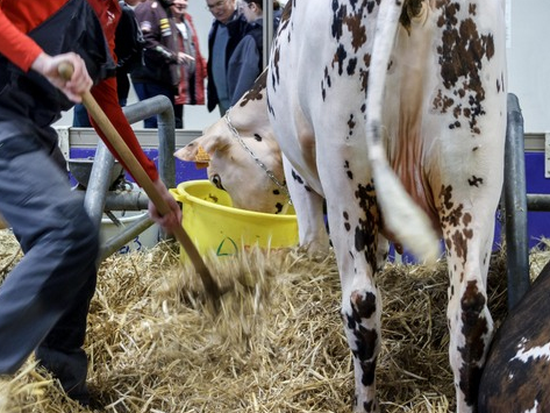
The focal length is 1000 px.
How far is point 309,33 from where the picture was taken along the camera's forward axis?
302 cm

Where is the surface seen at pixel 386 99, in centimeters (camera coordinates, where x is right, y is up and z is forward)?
(31, 30, 282)

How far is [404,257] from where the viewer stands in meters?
5.25

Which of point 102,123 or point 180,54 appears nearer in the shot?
point 102,123

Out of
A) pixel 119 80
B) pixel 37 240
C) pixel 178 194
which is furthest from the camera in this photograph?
pixel 119 80

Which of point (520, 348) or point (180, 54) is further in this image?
point (180, 54)

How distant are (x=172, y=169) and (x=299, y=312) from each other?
1.48m

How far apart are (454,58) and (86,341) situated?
5.33ft

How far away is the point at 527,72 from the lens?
6703 mm

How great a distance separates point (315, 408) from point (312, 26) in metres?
1.18

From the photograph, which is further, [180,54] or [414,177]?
[180,54]

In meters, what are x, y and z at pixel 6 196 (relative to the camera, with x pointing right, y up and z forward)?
(-0.70, 0.03, 2.59)

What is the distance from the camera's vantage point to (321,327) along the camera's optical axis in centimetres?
355

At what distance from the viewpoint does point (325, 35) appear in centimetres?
295

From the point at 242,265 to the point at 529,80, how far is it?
144 inches

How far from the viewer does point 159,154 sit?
190 inches

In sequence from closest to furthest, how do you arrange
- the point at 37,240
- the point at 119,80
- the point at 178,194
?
the point at 37,240, the point at 178,194, the point at 119,80

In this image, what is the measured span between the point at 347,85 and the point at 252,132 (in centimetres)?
203

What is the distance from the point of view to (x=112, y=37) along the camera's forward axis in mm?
3094

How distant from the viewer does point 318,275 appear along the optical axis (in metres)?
3.90

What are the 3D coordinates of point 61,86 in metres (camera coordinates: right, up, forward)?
(-0.53, 0.30, 2.46)

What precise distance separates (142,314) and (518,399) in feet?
5.04

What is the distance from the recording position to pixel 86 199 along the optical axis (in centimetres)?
367
